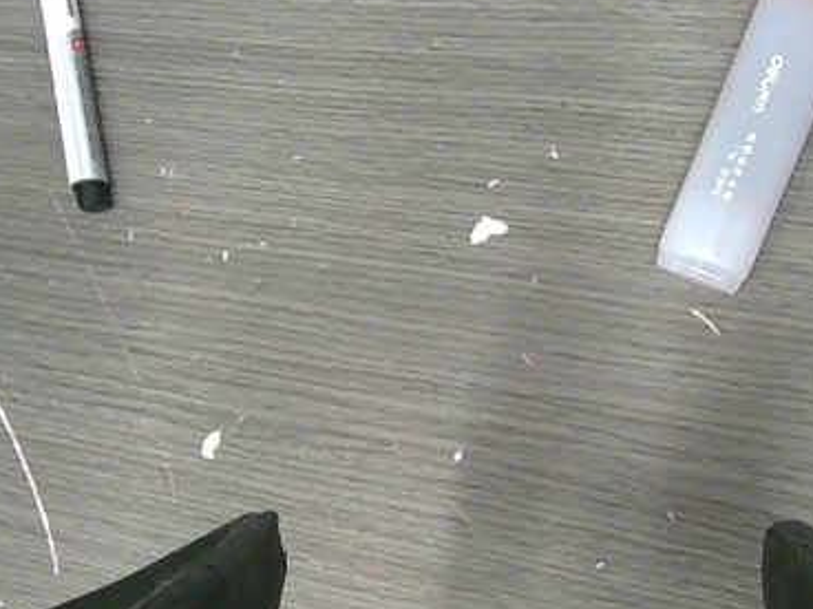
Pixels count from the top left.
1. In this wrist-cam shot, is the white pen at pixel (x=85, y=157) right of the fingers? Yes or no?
no
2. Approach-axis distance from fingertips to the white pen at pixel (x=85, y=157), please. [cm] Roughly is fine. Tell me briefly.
15 centimeters from the fingertips.
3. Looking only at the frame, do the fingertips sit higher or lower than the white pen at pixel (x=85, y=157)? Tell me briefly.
The fingertips are lower in the frame.
